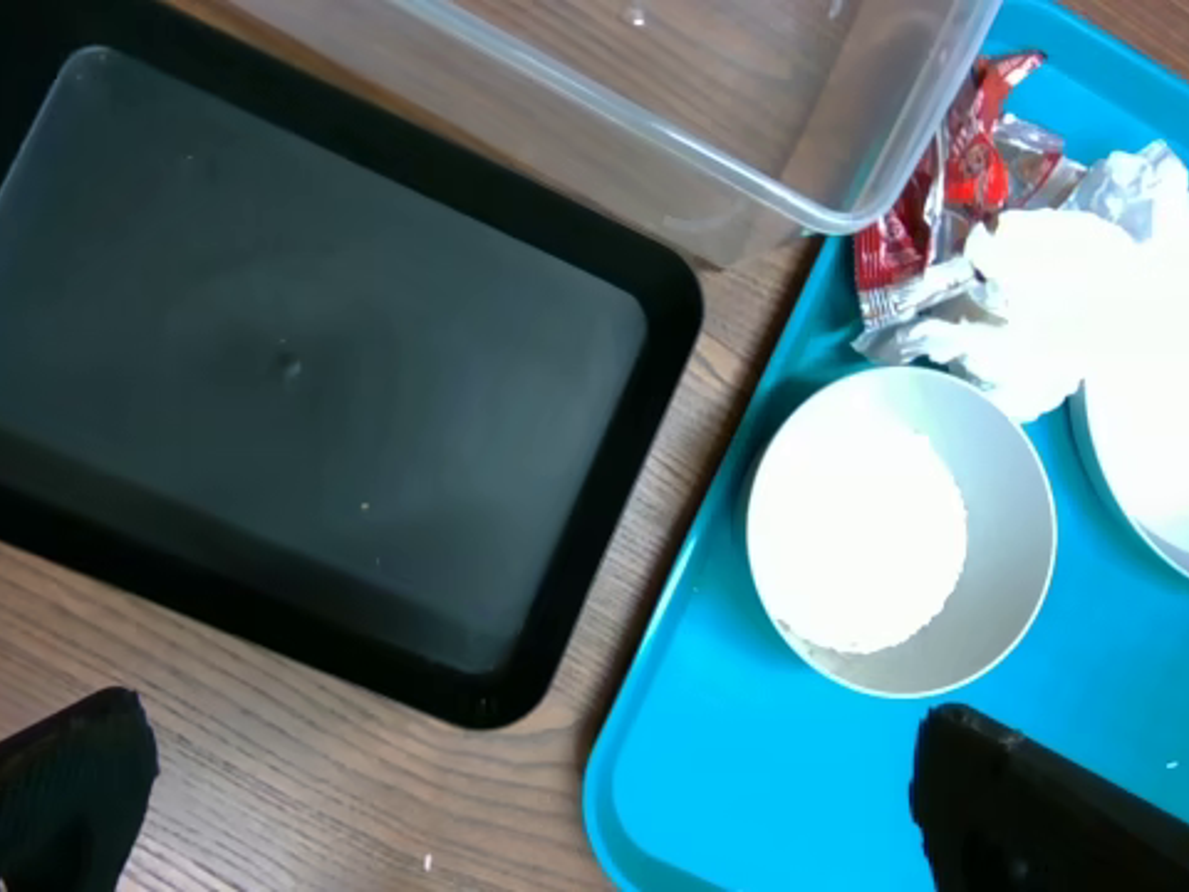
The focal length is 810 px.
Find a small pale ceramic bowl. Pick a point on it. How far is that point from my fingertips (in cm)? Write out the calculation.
Where the fingertips would meet: at (528, 734), depth: about 9.5 cm
Small pale ceramic bowl: at (915, 397), depth: about 31.2 cm
Forward = object depth - fingertip depth = 31.2 - 9.5 = 21.7 cm
Right of the fingertips: about 14.8 cm
Down from the fingertips: about -5.4 cm
Distance = sqrt(forward^2 + right^2 + down^2) = sqrt(21.7^2 + 14.8^2 + (-5.4)^2) = 26.8 cm
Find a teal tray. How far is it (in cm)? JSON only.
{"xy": [1162, 677], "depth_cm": 35.4}
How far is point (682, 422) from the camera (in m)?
0.333
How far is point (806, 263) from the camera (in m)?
0.342
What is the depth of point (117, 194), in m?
0.305
